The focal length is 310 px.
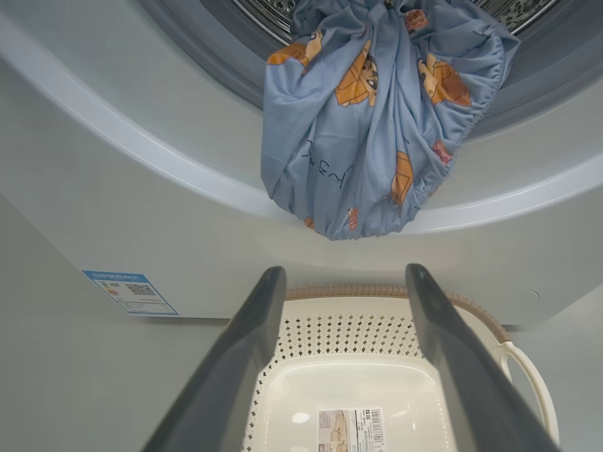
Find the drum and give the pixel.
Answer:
(522,10)

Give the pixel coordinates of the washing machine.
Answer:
[127,206]

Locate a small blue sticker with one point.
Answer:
(129, 293)

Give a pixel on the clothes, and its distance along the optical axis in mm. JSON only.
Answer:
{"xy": [372, 125], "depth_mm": 189}

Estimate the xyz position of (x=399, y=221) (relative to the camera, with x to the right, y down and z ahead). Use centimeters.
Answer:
(6.8, -0.3, 21.0)

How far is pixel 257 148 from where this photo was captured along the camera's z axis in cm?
24.7

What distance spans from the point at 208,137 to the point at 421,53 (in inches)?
6.27

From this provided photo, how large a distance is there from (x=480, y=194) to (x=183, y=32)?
24.5cm

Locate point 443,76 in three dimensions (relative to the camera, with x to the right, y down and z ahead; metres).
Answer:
(0.090, -0.095, 0.189)

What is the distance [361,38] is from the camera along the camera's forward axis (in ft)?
0.614

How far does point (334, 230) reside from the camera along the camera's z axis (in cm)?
23.1

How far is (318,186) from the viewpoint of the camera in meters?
0.215

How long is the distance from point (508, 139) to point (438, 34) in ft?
0.292

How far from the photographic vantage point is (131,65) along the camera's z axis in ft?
0.684

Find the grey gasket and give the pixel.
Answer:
(203, 56)

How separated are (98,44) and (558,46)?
27.9 centimetres

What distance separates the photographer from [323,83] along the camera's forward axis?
0.191m

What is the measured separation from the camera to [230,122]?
234 mm

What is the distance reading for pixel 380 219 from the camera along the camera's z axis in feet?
0.704
